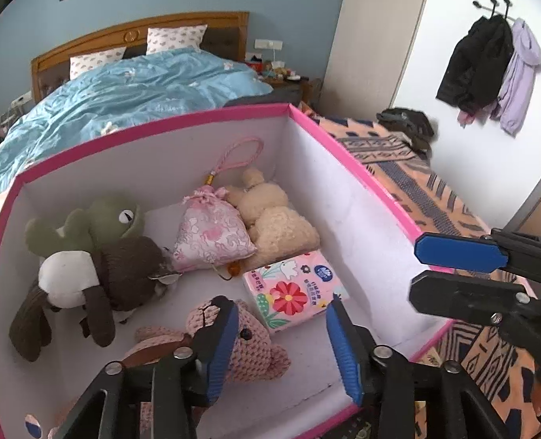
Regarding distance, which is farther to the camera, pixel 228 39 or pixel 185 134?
pixel 228 39

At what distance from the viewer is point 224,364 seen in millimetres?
74

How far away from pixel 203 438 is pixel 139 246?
14.6 cm

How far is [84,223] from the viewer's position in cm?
15.5

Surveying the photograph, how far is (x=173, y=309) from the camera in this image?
0.581ft

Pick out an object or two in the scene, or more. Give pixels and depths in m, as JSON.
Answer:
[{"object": "green frog plush", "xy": [105, 221], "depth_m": 0.170}, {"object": "pink crochet bear", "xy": [245, 345], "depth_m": 0.122}, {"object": "cream plush", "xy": [278, 219], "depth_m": 0.206}, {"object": "pink-rimmed white box", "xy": [361, 219], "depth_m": 0.179}, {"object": "flowered tissue pack", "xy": [294, 293], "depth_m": 0.175}, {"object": "pink sachet", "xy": [212, 235], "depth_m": 0.196}]

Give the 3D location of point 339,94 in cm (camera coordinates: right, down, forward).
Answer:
(59.6, -114.6, 193.6)

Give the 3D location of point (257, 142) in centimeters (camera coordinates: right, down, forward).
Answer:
(-1.4, -8.1, 24.8)

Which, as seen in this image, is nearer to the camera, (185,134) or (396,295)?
(396,295)

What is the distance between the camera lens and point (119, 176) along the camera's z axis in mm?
198

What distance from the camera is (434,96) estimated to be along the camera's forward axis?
1137 mm

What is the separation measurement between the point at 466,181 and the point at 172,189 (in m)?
1.53

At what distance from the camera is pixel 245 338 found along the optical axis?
0.13 metres

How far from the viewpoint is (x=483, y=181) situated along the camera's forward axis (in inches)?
38.81

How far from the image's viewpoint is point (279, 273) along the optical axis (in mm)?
185

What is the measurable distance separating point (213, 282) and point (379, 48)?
1985 millimetres

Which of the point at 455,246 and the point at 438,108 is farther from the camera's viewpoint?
the point at 438,108
